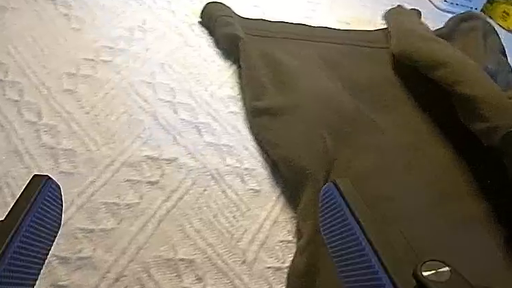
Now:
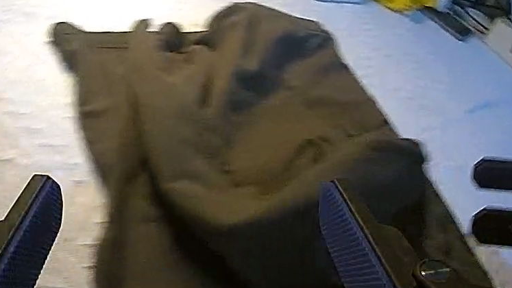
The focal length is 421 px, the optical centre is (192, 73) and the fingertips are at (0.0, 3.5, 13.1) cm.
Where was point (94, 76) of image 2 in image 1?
[262, 68]
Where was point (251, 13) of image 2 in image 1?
[413, 17]
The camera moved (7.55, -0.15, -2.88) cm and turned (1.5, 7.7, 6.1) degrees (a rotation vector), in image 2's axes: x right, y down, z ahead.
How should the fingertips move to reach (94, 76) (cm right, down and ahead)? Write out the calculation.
Match in image 1: (262, 68)
Lens distortion: small
With the camera's turn undone = (262, 68) rotated by (-1.5, -7.7, -6.1) degrees = (205, 75)
Parallax in x = 205 - 94 = 111 px
Pixels from centre = 205 - 192 = 13 px
Depth = (focal length × move right - pixels from centre × move ahead) / parallax = (421 × 7.55 - 13 × (-2.88)) / 111 = (3178.55 - (-37.44)) / 111 = 3215.99 / 111 = 29.0 cm
Right of the camera = (x - centre x) × depth / focal length = (94 - 192) × 29.0 / 421 = -6.8 cm
Down from the camera = (y - centre y) × depth / focal length = (76 - 73) × 29.0 / 421 = 0.2 cm
Offset = (right, down, depth) - fingertips = (-6.8, 0.2, 29.0) - (0.0, 3.5, 13.1) = (-6.8, -3.3, 15.9) cm
Is that point where the fingertips would close? no
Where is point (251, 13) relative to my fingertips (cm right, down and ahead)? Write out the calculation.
Match in image 1: (413, 17)
Lens distortion: too large to triangulate
Depth by eye ≈ 34.5 cm
Right of the camera = (x - centre x) × depth / focal length = (251 - 192) × 34.5 / 421 = 4.8 cm
Down from the camera = (y - centre y) × depth / focal length = (13 - 73) × 34.5 / 421 = -4.9 cm
Offset = (right, down, depth) - fingertips = (4.8, -4.9, 34.5) - (0.0, 3.5, 13.1) = (4.8, -8.4, 21.4) cm
Is that point where the fingertips would close? no
